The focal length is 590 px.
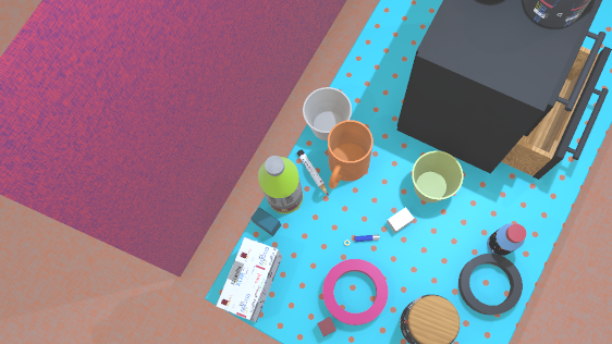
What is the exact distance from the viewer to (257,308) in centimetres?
100.8

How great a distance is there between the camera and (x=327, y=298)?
103.5cm

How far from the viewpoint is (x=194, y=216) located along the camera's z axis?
5.792 ft

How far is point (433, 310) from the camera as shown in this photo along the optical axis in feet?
3.080

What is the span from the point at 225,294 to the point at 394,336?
30.6cm

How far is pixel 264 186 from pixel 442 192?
347 millimetres

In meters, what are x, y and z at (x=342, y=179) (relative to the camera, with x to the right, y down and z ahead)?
(0.068, 0.014, 1.113)

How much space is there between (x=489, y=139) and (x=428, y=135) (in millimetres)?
134

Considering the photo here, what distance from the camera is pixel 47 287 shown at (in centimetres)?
193.2

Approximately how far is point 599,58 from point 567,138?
0.162 m

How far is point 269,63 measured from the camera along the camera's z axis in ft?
5.706

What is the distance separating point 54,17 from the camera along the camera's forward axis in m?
0.835

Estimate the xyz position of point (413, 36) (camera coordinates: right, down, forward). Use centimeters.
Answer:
(21.5, -27.2, 120.1)

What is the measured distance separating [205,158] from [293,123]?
1.662 ft

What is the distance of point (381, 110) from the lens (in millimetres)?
1158

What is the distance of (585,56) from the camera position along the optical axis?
41.48 inches

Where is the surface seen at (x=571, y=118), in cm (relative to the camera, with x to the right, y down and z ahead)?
(44.7, -9.0, 100.3)
